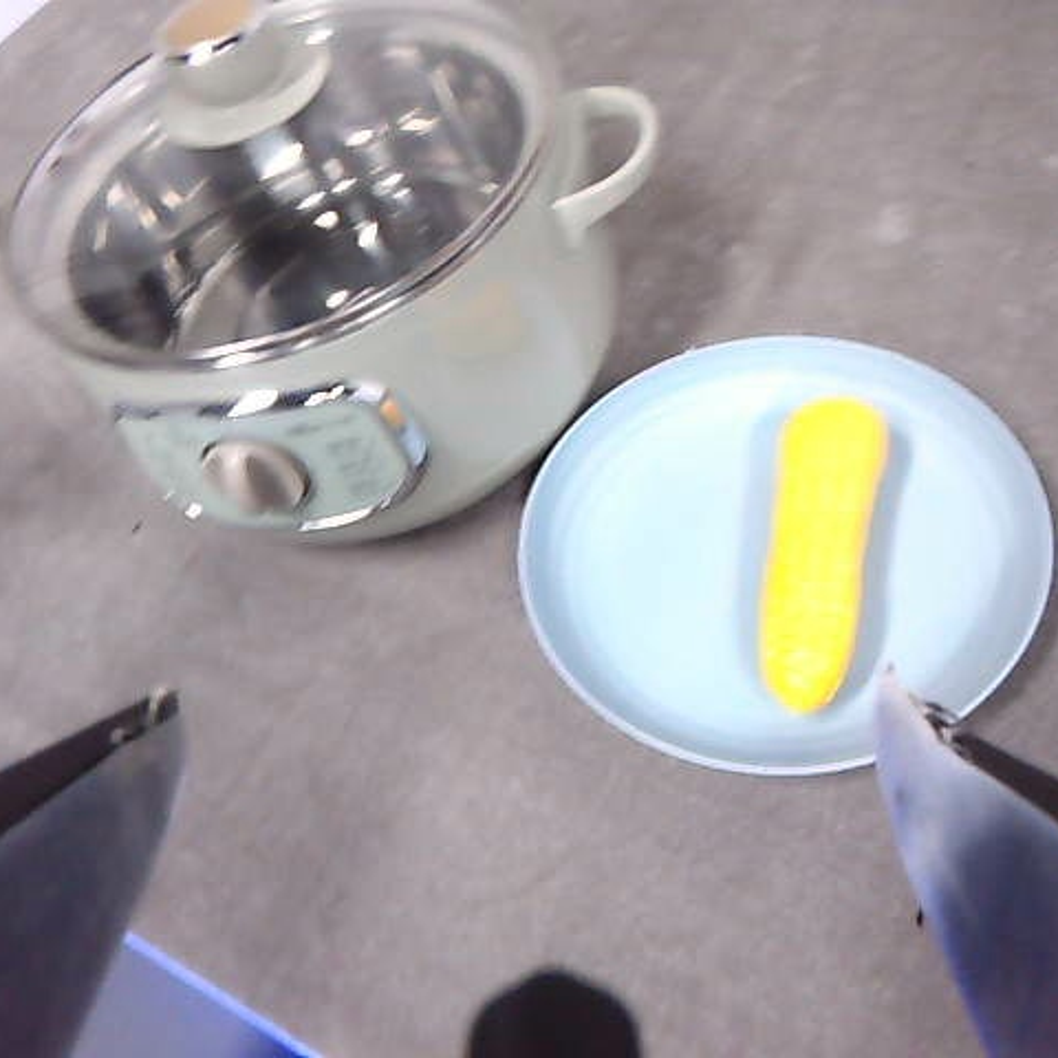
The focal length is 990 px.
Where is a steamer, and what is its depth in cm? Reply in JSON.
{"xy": [479, 331], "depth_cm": 37.4}
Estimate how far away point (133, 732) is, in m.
0.112
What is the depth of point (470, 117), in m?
0.467
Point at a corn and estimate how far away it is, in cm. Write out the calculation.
Position in the image: (823, 554)
Opposite edges: (770, 547), (866, 561)
Apparent size = sqrt((866 - 770)^2 + (561 - 547)^2) = 97 px
Actual size ≈ 3.5 cm
Distance from the camera = focal length * actual size / apparent size = 990 * 3.5 / 97 = 35.7 cm
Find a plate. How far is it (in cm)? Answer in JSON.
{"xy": [653, 554], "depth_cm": 41.7}
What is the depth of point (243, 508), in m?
0.399
